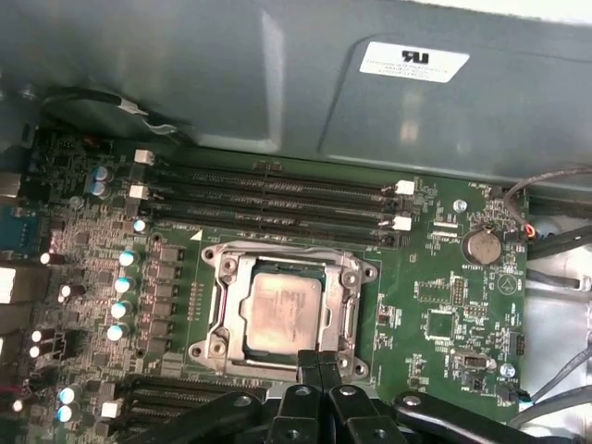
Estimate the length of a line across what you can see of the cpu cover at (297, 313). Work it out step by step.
Actual size ~ 8.4 cm
Endpoints: (211, 305), (357, 320)
Apparent size = sqrt((357 - 211)**2 + (320 - 305)**2) = 147 px
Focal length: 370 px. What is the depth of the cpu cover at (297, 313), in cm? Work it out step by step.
Distance from the camera = focal length * actual size / apparent size = 370 * 8.4 / 147 = 21.1 cm
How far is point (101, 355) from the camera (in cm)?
20.5
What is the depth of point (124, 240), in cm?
21.3
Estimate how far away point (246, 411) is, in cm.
10.4
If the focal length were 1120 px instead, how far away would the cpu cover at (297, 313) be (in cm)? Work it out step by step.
Distance from the camera = focal length * actual size / apparent size = 1120 * 8.4 / 147 = 64.0 cm
